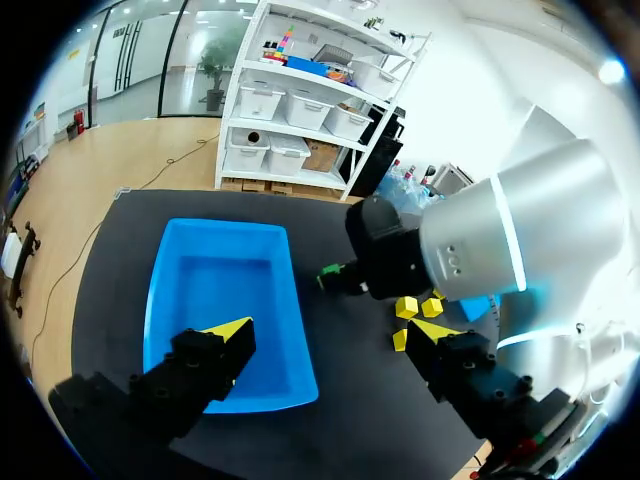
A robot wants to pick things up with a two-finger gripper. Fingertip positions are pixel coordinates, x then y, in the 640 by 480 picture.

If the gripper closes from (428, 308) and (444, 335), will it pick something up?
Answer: No

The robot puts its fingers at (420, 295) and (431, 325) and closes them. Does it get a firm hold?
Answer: Yes

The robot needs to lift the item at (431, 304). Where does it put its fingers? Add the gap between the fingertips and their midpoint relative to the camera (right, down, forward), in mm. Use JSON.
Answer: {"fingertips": [[419, 296], [436, 324]], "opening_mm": 70, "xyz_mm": [203, 136, 387]}

